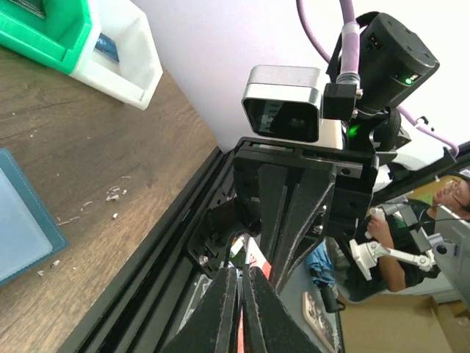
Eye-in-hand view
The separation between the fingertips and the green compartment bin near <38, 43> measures 0.370 m.
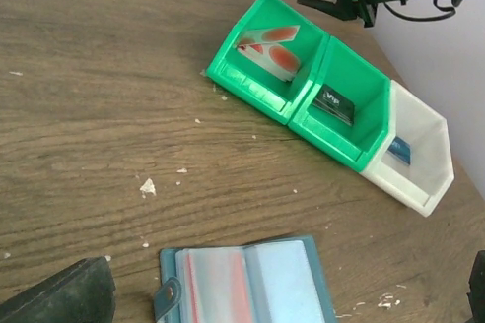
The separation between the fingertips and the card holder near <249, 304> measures 0.275 m.
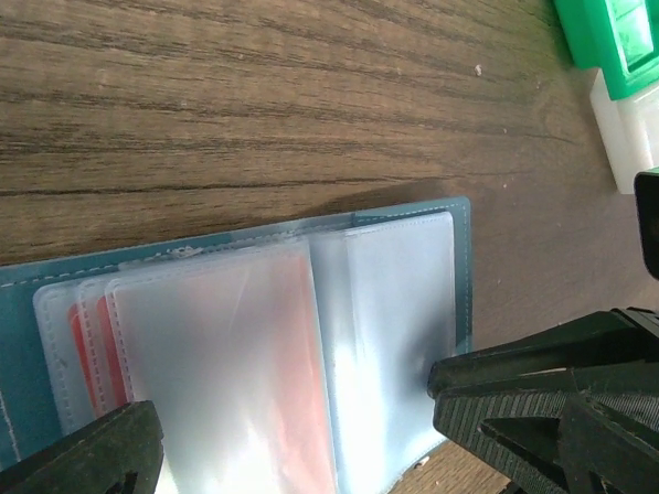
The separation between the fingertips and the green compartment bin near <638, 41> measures 0.255 m.
